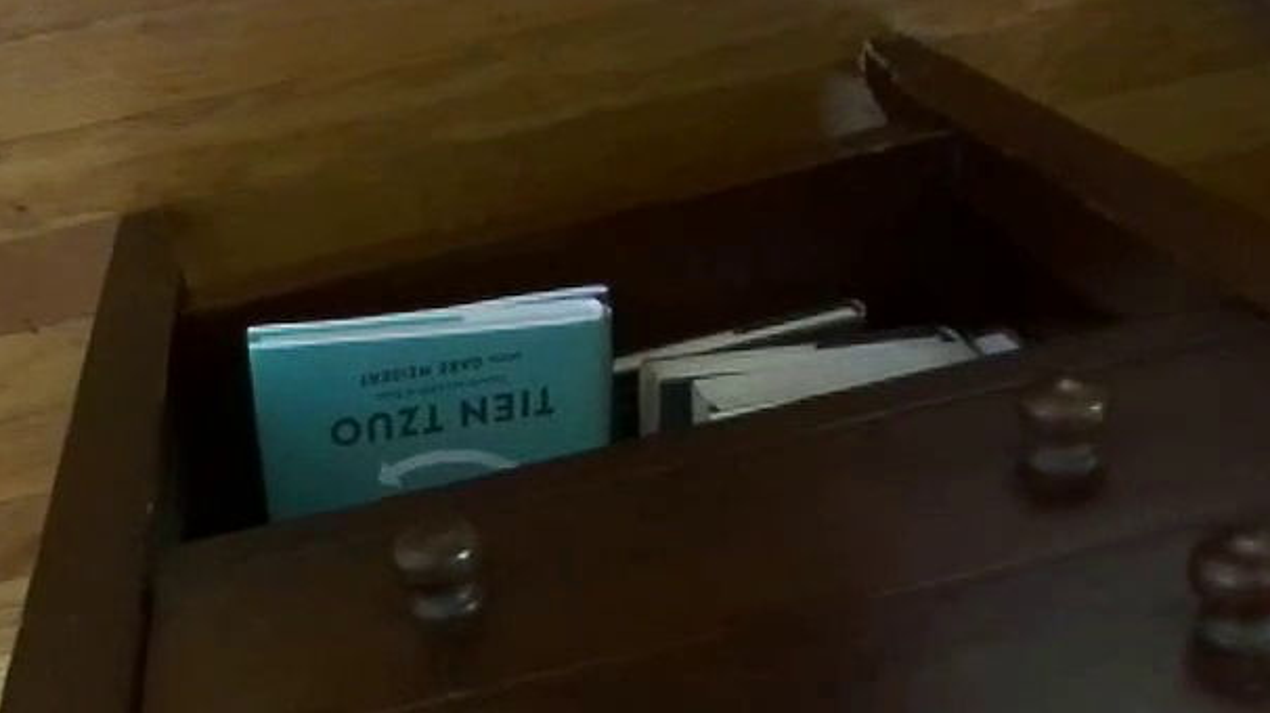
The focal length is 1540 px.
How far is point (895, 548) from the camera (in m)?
0.44
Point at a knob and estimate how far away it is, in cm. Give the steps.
Position in the image: (434, 546)
Opposite edges: (435, 519), (441, 622)
Apparent size = √((441 - 435)² + (622 - 519)²) = 103 px
Actual size ≈ 3.0 cm
Depth = focal length · actual size / apparent size = 1540 · 3.0 / 103 = 44.9 cm
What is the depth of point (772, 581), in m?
0.43
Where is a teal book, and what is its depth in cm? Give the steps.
Position in the image: (407, 399)
Opposite edges: (256, 424), (609, 381)
Apparent size = √((609 - 256)² + (424 - 381)²) = 356 px
Actual size ≈ 16.1 cm
Depth = focal length · actual size / apparent size = 1540 · 16.1 / 356 = 69.6 cm
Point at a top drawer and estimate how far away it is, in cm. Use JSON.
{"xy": [789, 514], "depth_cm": 46.2}
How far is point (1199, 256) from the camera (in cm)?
54.6
